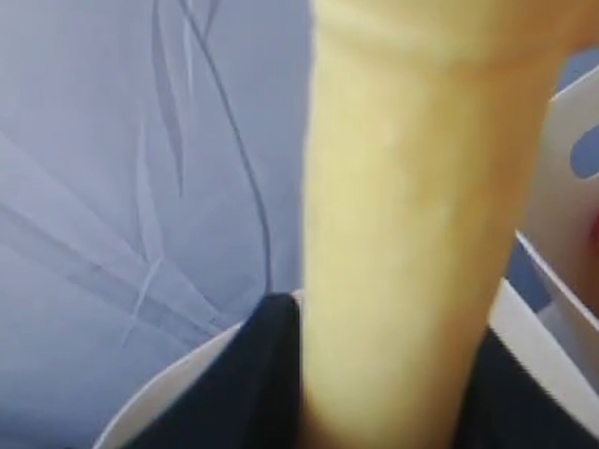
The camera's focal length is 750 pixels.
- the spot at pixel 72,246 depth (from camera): 47 centimetres
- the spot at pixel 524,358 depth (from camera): 27 centimetres
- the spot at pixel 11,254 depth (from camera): 47 centimetres
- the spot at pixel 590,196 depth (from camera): 34 centimetres
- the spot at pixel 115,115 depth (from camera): 42 centimetres
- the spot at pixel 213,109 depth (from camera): 44 centimetres
